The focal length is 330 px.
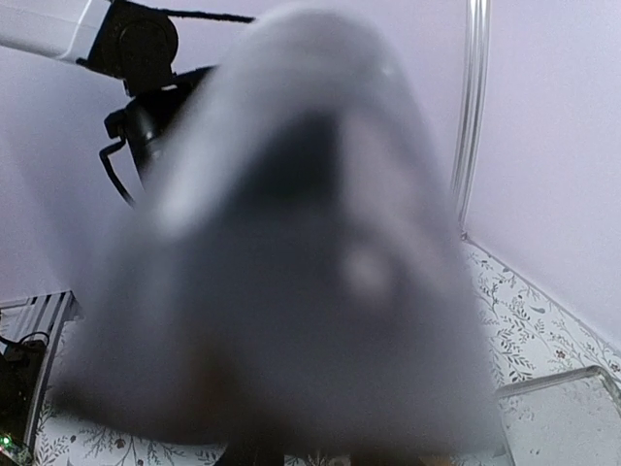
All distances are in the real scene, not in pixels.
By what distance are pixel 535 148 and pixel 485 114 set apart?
0.123 meters

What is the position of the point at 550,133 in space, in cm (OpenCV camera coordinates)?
(37.0, -15.1, 40.5)

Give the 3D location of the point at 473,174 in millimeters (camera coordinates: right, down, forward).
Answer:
(313, -110, 584)

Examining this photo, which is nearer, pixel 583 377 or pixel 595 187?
pixel 583 377

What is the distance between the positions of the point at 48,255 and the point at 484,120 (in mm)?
780

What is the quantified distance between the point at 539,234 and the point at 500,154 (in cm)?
15.6

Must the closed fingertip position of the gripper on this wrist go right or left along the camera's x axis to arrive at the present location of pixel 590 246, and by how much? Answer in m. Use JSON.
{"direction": "right", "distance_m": 0.409}

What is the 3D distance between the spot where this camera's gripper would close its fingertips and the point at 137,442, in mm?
270

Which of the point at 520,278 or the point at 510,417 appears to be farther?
the point at 520,278

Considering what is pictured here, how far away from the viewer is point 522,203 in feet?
1.586

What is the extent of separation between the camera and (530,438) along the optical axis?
0.233 m

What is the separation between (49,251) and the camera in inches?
15.85

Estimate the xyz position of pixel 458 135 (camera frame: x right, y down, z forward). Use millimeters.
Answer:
(277, -180, 567)

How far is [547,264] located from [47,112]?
2.564ft

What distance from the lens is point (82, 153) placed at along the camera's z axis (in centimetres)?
37.0

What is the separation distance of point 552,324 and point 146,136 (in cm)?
53.5

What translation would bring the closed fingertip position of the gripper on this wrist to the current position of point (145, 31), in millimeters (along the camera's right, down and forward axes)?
(-122, -196, 95)

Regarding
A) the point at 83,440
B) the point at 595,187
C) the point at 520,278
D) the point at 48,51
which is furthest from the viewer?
the point at 520,278

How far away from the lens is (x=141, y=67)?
0.658ft

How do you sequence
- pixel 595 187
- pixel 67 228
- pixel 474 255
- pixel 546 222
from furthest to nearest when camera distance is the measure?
1. pixel 474 255
2. pixel 546 222
3. pixel 67 228
4. pixel 595 187

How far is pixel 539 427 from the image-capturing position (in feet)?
0.789

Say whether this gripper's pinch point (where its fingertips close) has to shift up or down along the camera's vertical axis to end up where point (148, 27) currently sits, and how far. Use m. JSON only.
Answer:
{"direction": "up", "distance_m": 0.199}

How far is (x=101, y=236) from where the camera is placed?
427 mm

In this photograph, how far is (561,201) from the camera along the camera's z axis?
408 millimetres

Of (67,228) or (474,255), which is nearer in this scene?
(67,228)

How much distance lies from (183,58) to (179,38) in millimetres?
28

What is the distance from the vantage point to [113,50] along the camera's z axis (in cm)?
18.4
